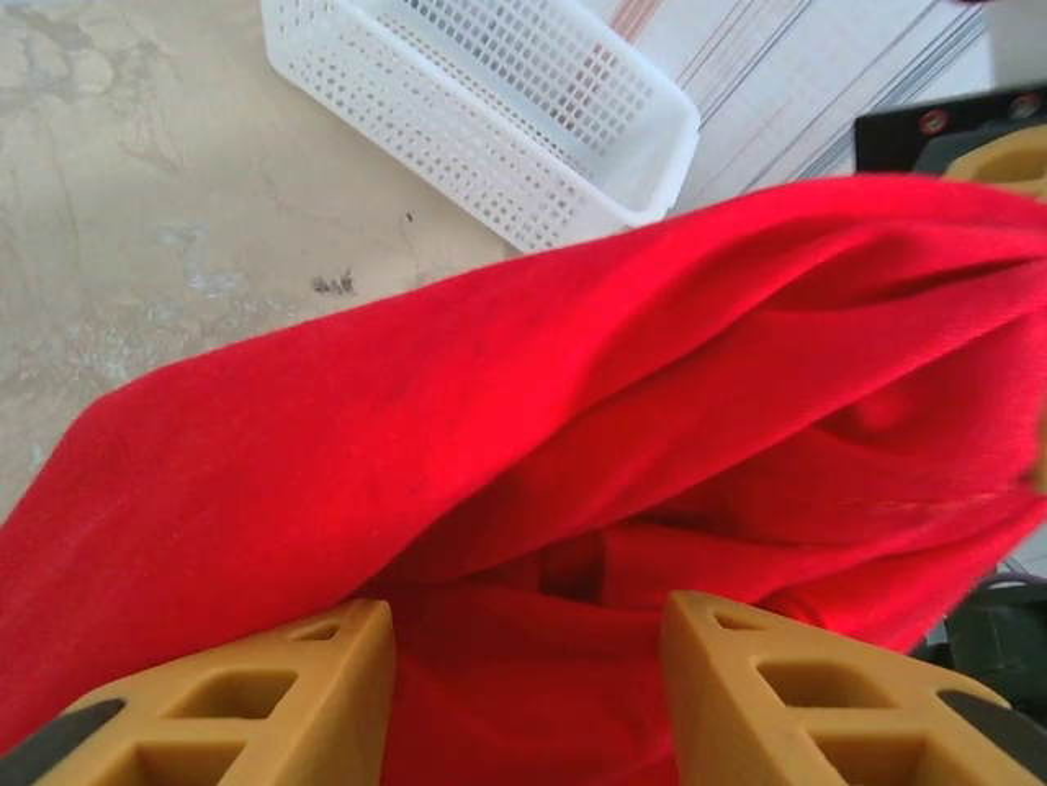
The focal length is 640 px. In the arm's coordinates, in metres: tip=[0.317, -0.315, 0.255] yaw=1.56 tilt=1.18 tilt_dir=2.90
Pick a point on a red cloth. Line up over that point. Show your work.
Red cloth: at (764, 400)
Going straight down, the gripper lands at: (486, 643)
Error right in the picture ≈ 0.016 m
Error up in the picture ≈ 0.021 m
Picture right, in the arm's axes = (cos(yaw), sin(yaw)) = (cos(1.56), sin(1.56)) = (0.011, 1.000)
Picture up, in the arm's axes = (-sin(yaw), cos(yaw)) = (-1.000, 0.011)
Move = error right · picture right + error up · picture up = 0.016 · (0.011, 1.000) + 0.021 · (-1.000, 0.011) = (-0.021, 0.016) m
Target = tip + move = (0.317, -0.315) + (-0.021, 0.016) = (0.296, -0.299) m
Length of the move = √((-0.021)² + 0.016²) = 0.026 m
Lined up already (within 0.02 m)? 0.026 ≥ 0.02, so no
